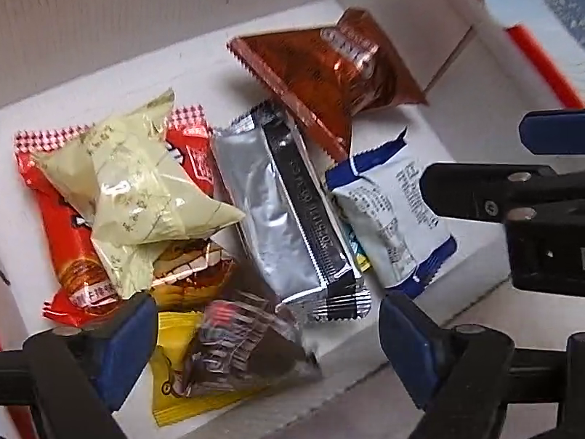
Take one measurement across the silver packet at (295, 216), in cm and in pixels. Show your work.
True span ≈ 4.6 cm
Edges: (243, 240), (328, 202)
Span in the image = √((328 - 243)² + (240 - 202)²) = 93 px
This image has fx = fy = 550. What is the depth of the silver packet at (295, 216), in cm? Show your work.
Depth = focal length × true span / span in the image = 550 × 4.6 / 93 = 27.2 cm
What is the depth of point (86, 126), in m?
0.293
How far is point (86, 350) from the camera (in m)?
0.102
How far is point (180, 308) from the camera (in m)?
0.237
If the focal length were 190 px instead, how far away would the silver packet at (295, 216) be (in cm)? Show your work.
Depth = focal length × true span / span in the image = 190 × 4.6 / 93 = 9.4 cm
